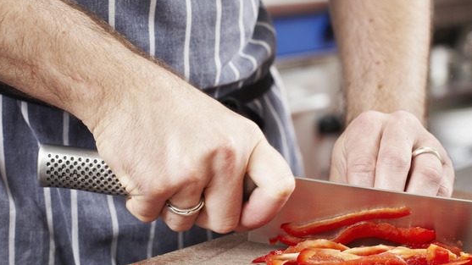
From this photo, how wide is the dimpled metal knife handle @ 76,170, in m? Close to 0.024 metres.
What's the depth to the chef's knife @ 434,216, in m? Around 0.554 metres.
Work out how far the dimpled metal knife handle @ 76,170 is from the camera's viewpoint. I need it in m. The dimpled metal knife handle @ 76,170 sits about 0.523 metres away.
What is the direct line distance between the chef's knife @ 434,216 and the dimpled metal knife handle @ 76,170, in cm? Around 21.3 centimetres, point to point.
